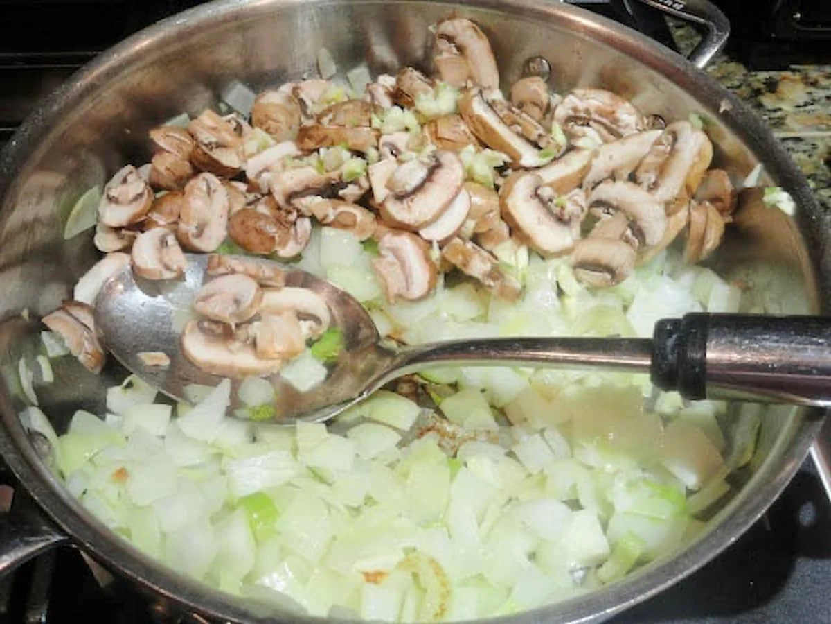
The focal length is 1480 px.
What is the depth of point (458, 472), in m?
0.433
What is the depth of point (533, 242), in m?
0.469
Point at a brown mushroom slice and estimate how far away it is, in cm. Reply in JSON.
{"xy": [224, 351], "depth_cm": 45.3}
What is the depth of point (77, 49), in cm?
52.3
